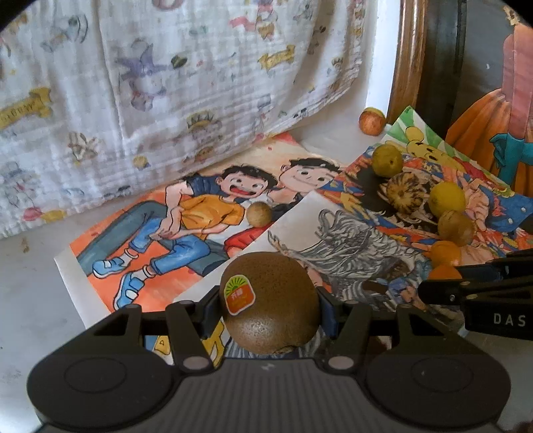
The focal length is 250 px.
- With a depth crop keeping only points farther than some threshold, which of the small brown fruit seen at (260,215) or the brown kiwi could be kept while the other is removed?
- the small brown fruit
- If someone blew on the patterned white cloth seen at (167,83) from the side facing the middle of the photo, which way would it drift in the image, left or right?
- left
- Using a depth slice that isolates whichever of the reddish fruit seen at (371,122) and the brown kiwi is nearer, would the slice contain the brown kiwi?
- yes
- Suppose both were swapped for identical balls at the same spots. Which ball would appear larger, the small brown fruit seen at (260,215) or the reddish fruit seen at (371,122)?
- the small brown fruit
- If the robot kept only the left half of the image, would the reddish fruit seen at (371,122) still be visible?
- no
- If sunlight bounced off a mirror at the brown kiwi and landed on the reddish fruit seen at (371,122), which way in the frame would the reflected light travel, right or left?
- right
